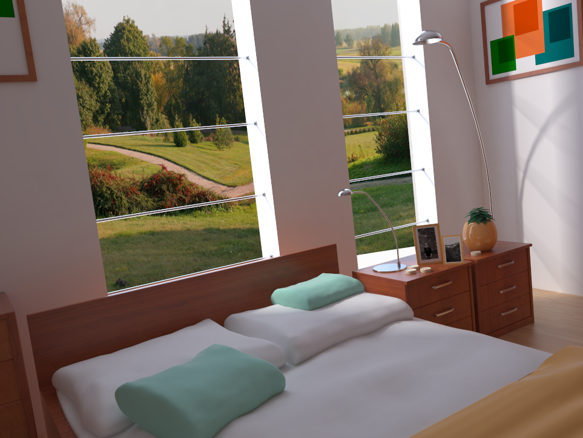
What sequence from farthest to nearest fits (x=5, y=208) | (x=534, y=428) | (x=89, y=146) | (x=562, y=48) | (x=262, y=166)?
(x=89, y=146), (x=562, y=48), (x=262, y=166), (x=5, y=208), (x=534, y=428)

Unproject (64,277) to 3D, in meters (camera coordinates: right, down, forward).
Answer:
(-0.96, 0.25, 2.25)

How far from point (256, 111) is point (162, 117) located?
2032mm

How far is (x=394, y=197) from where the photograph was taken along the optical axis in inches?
210

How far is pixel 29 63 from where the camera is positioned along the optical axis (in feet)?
7.01

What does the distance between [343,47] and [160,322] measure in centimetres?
368

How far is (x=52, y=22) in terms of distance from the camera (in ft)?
7.17

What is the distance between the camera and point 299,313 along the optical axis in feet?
7.02

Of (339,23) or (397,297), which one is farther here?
(339,23)

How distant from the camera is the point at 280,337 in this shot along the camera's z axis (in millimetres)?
1960

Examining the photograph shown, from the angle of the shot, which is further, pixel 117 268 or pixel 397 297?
pixel 117 268

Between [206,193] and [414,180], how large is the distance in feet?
6.54

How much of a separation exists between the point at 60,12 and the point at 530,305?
2653mm

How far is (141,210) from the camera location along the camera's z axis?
4522 mm

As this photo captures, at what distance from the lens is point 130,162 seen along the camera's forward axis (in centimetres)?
446

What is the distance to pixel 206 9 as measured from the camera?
184 inches

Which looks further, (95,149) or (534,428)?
(95,149)

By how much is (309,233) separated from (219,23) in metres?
2.66

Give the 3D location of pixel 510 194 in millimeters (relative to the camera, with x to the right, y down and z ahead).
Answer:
(1423, -158, 3508)

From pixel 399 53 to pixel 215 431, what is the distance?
14.9ft

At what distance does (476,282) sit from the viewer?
2.61m

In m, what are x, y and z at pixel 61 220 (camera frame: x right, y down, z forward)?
(-0.96, 0.01, 2.24)

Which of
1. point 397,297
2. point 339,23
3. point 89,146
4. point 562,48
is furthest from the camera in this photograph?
point 339,23
